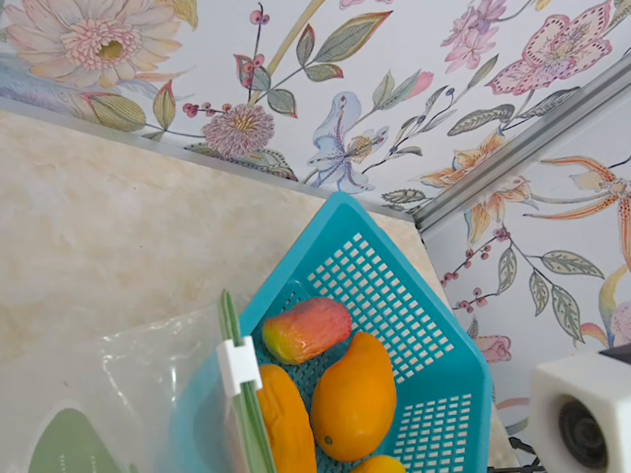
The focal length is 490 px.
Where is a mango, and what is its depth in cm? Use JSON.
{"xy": [312, 325], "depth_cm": 47.7}
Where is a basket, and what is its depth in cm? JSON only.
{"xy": [347, 265], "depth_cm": 55.0}
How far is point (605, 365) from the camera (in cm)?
13.1
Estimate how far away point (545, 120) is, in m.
0.769
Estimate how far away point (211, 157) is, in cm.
60.2
